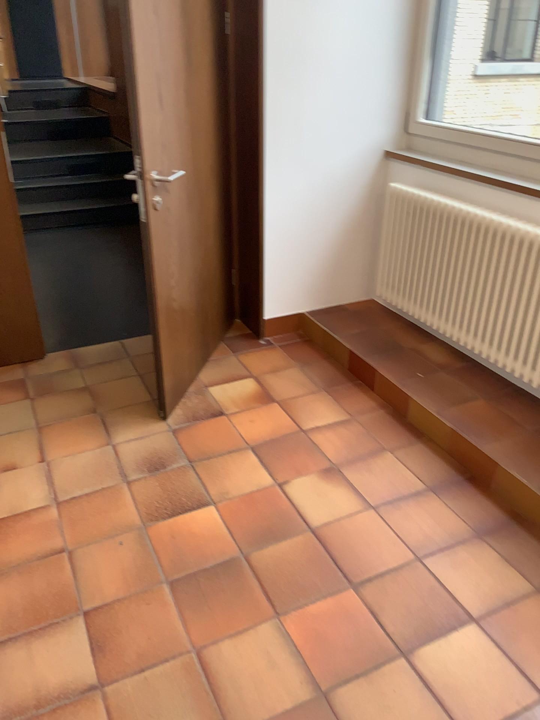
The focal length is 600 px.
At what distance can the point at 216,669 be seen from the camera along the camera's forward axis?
156 centimetres

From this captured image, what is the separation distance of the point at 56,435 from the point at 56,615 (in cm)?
91

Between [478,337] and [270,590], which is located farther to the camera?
[478,337]

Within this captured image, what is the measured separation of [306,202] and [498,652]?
2169 millimetres

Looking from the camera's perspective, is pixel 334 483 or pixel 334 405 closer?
pixel 334 483

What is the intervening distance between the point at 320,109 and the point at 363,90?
249 millimetres

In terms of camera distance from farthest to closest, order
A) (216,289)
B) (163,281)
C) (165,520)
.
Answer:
(216,289), (163,281), (165,520)

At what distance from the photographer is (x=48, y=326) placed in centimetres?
315

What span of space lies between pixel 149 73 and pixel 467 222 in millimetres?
1403

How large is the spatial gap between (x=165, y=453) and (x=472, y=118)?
238 cm

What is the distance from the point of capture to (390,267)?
312 centimetres

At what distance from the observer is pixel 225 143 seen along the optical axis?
2.85 m

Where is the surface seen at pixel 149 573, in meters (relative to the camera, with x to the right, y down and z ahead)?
(-0.37, 0.68, 1.83)

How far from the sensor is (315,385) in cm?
286

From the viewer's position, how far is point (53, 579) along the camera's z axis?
180cm

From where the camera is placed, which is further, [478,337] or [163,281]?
[478,337]

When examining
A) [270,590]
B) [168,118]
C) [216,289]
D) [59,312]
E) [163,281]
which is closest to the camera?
[270,590]

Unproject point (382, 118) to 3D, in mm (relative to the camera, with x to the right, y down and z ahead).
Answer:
(576, -1187, 3035)

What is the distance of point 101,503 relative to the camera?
2102 mm

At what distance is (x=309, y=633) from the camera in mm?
1657

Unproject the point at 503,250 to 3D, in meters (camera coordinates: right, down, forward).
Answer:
(0.94, -0.41, 2.39)

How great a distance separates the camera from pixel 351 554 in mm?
1916

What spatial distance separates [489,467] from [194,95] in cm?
195
